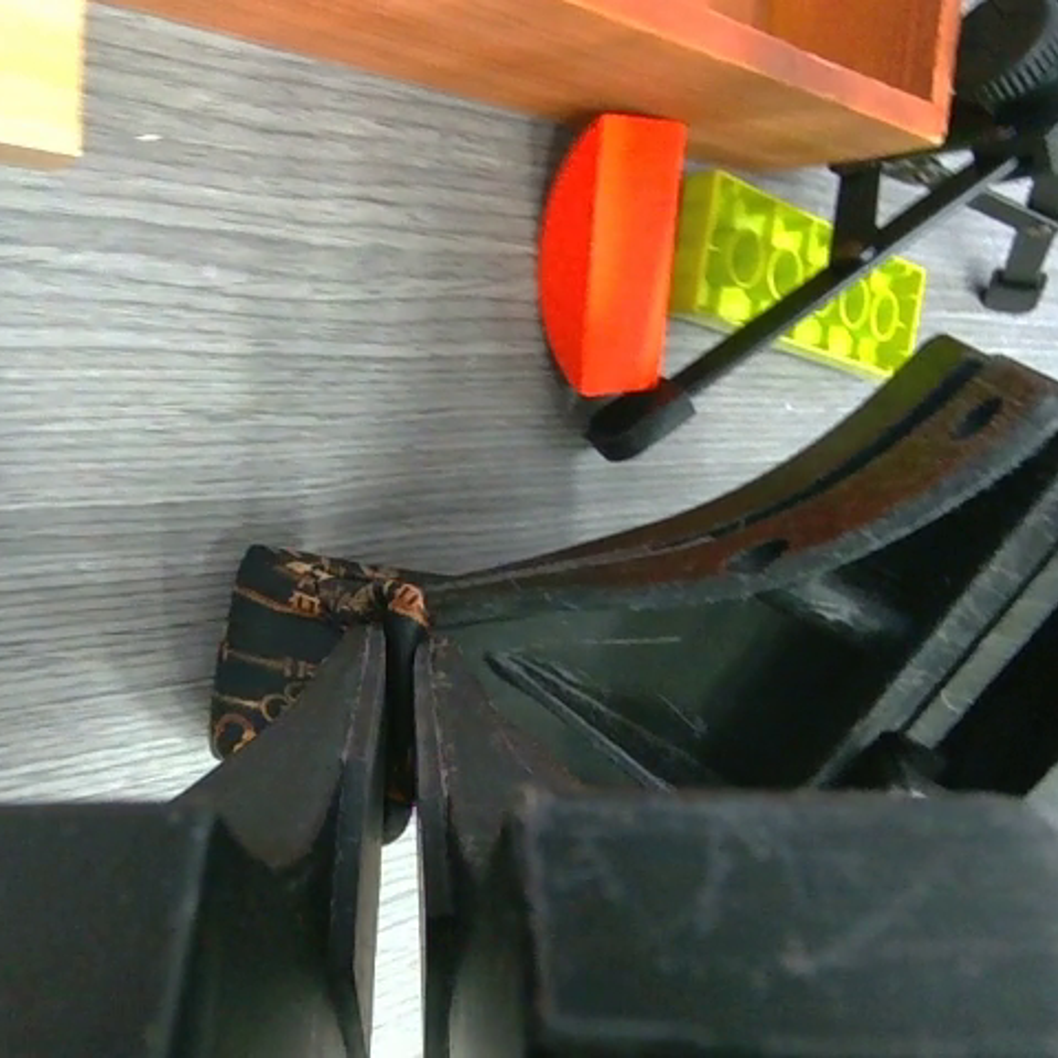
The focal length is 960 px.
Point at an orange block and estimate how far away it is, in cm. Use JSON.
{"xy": [607, 221], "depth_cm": 18.8}
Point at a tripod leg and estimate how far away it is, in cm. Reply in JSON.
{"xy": [1010, 296], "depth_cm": 30.4}
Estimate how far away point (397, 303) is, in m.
0.183
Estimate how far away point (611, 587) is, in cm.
14.5
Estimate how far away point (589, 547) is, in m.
0.164
